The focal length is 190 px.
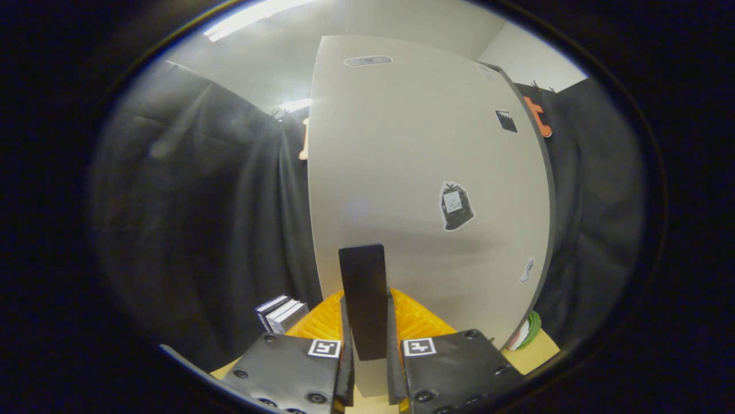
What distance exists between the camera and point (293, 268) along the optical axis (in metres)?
0.82

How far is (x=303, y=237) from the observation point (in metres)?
0.82

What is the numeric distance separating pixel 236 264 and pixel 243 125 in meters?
0.71

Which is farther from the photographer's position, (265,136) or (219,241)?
(265,136)

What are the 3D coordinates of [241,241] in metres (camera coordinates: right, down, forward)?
(-0.536, 0.126, 0.633)

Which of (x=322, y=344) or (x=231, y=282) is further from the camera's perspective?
(x=231, y=282)

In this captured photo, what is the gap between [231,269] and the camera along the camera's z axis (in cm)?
55.1

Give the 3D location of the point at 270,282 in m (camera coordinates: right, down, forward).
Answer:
(-0.467, 0.360, 0.726)

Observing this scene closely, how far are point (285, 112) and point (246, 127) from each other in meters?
0.39

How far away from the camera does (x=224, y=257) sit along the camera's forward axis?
1.756 feet

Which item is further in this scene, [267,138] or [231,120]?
[267,138]

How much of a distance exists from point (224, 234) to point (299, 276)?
0.42 metres

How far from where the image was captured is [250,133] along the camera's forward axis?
684mm

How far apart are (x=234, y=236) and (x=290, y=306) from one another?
1.285ft

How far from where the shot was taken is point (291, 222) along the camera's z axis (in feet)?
2.71

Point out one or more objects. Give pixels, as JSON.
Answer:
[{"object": "cabinet door", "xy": [424, 172]}]

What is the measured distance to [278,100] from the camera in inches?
49.36

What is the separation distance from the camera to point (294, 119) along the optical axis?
92.0 centimetres
